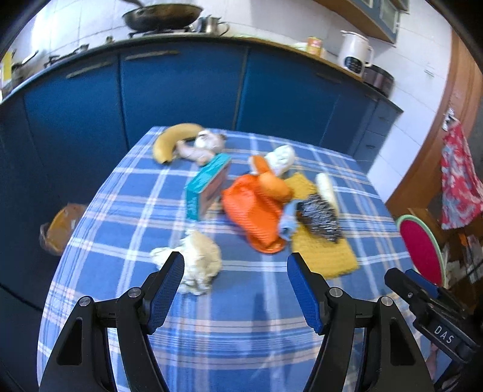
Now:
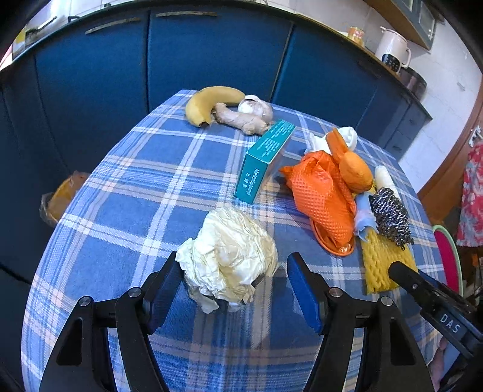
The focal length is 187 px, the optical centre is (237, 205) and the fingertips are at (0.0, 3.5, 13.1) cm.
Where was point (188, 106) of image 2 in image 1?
[154, 147]
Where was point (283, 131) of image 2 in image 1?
[217, 164]
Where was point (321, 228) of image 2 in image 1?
[249, 234]
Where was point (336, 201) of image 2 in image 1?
[260, 212]
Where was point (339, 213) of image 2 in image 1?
[264, 220]
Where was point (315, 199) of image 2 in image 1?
[240, 212]
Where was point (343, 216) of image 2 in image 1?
[268, 222]
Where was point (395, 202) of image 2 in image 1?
[321, 205]
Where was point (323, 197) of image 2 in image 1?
[246, 210]
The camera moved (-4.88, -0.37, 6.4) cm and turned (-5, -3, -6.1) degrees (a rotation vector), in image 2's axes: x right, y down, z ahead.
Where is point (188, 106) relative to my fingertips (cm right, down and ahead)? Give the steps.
In image 1: (154, 147)
Lens distortion: too large to triangulate
Estimated depth ≈ 21.9 cm
Right of the camera ≈ -6.5 cm
Down from the camera ≈ -13.4 cm
From the fingertips = (right, down, depth) - fingertips = (-6.5, -13.4, 21.9) - (0.0, 3.5, 13.1) = (-6.5, -16.9, 8.8) cm
Between the fingers? no
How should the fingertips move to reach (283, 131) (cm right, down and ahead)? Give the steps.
In image 1: (217, 164)
Lens distortion: small
Without the rotation = (217, 164) rotated by (5, 3, 6.1) degrees = (232, 145)
Disparity in x = 232 - 283 = -51 px
Pixels from centre = 232 - 237 = -5 px
Depth = (focal length * move right - pixels from centre * move ahead) / disparity = (187 * (-4.88) - (-5) * 6.4) / (-51) = (-912.56 - (-32)) / (-51) = -880.56 / (-51) = 17.3 cm
Right of the camera ≈ 4.6 cm
Down from the camera ≈ -7.5 cm
From the fingertips = (right, down, depth) - fingertips = (4.6, -7.5, 17.3) - (0.0, 3.5, 13.1) = (4.6, -11.0, 4.2) cm
Between the fingers? no
